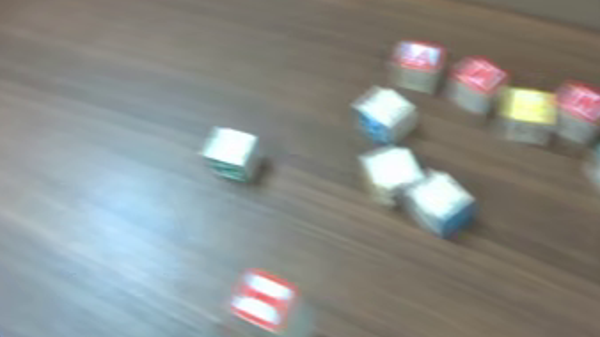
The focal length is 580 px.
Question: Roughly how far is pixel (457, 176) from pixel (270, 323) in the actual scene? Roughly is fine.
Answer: approximately 8 inches

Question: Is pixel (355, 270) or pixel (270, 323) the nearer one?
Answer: pixel (270, 323)

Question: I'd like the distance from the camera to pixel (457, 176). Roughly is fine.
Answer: approximately 18 inches

